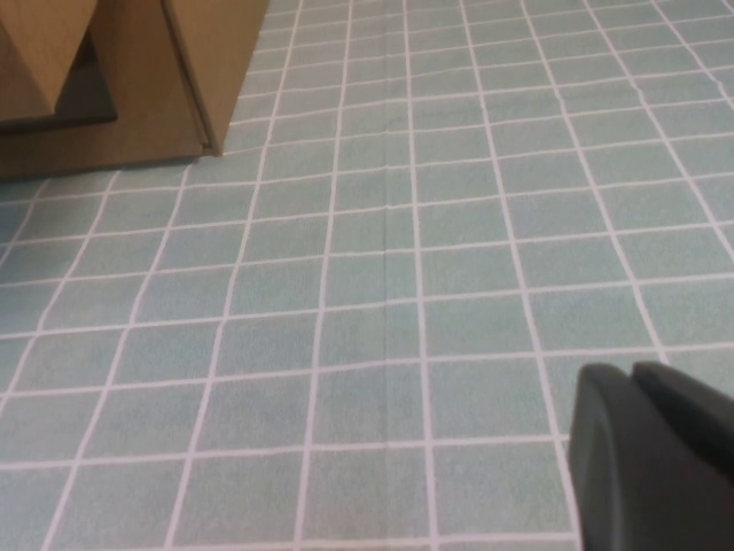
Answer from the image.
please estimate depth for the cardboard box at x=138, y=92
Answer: 427 millimetres.
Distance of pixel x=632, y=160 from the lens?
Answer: 397 millimetres.
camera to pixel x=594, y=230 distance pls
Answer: 355 millimetres.
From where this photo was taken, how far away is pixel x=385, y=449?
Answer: 270 millimetres.
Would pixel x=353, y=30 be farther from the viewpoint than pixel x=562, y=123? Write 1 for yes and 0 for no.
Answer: 1
